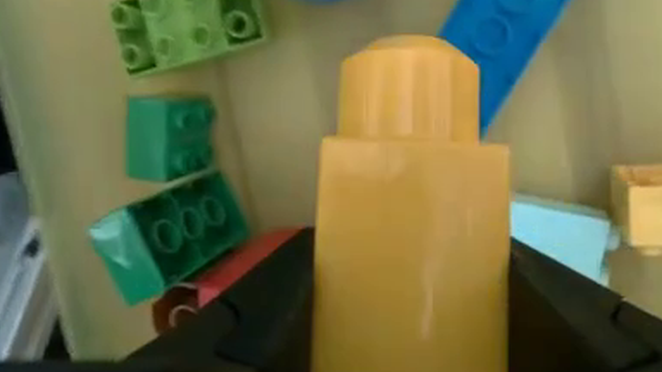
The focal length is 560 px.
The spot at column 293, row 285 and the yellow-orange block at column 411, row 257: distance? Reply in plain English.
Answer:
I get 2.0 cm.
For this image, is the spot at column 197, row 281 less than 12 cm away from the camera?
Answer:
no
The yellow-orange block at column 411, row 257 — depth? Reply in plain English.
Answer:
Roughly 8.9 cm.
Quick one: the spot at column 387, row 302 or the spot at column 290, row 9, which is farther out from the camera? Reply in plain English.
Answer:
The spot at column 290, row 9 is deeper.
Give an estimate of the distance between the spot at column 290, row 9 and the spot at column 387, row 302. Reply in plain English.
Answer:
16.3 cm
